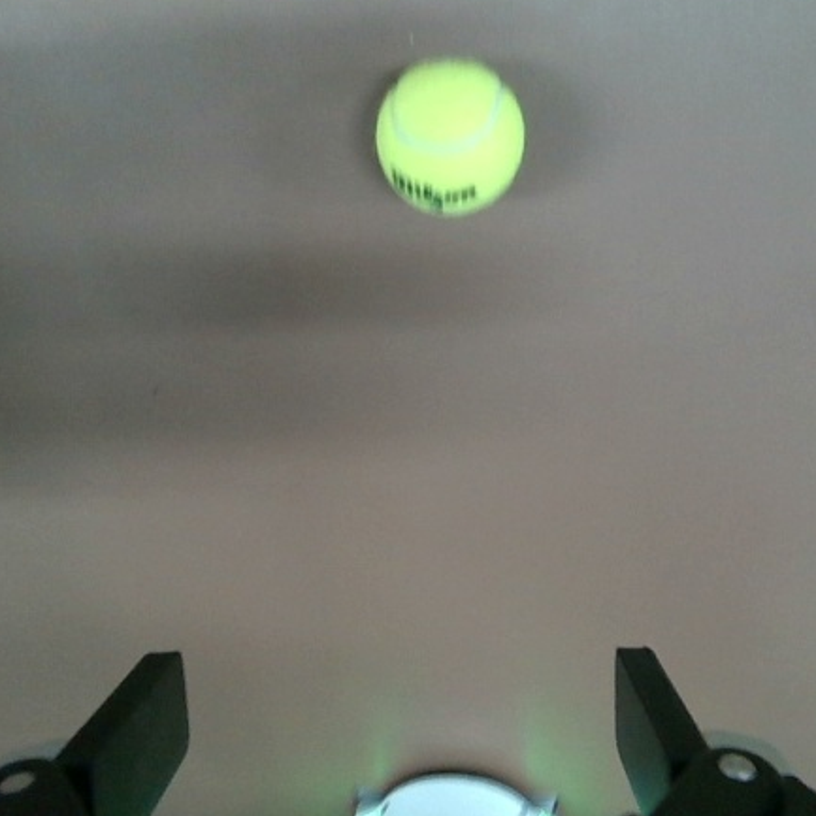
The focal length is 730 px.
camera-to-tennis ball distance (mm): 308
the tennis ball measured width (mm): 65
